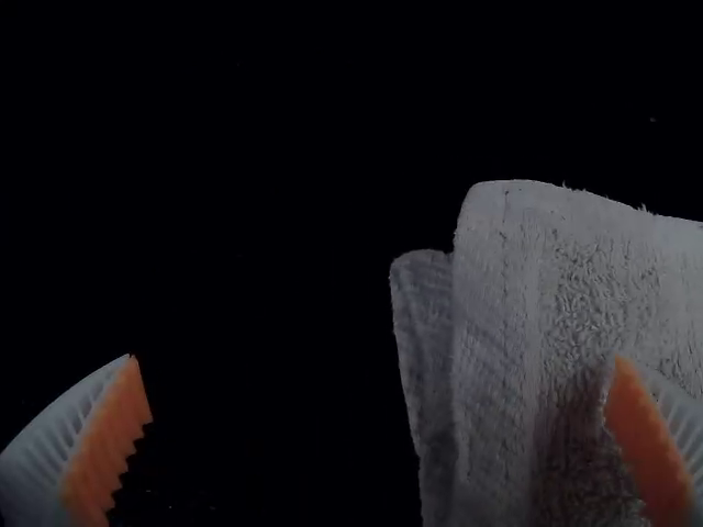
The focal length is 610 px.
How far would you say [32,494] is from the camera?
0.077 metres

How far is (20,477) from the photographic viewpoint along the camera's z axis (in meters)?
0.079

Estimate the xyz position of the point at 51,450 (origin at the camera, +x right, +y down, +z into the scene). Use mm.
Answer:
(-59, 31, 87)

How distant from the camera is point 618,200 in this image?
0.181 meters

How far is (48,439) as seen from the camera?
0.292 ft

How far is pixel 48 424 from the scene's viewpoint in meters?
0.092

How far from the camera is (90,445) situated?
0.092 m

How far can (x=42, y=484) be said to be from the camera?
80mm

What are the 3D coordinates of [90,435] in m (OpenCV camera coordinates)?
(-0.053, 0.029, 0.093)

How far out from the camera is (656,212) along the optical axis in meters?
0.178

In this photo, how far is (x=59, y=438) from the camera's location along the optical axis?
0.296 feet
